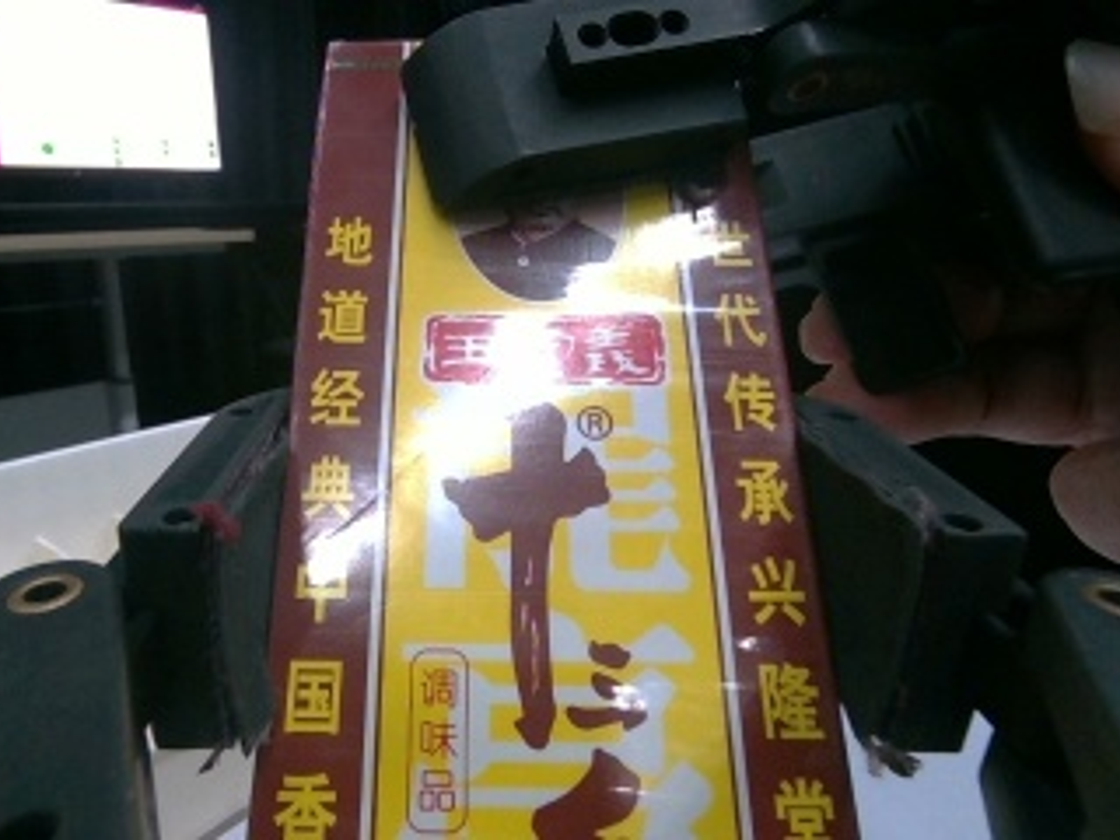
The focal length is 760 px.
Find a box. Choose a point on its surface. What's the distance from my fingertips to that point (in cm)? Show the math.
Where the fingertips would meet: at (526, 471), depth ≈ 11.4 cm
Box: at (551, 670), depth ≈ 7.1 cm
Forward = object depth - fingertip depth = 7.1 - 11.4 = -4.3 cm
Right of the fingertips ≈ -0.1 cm
Down from the fingertips ≈ 1.6 cm
Straight-line distance = sqrt(forward^2 + right^2 + down^2) = sqrt((-4.3)^2 + (-0.1)^2 + 1.6^2) = 4.6 cm
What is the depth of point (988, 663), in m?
0.061
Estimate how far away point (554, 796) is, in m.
0.067
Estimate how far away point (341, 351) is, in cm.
8.4
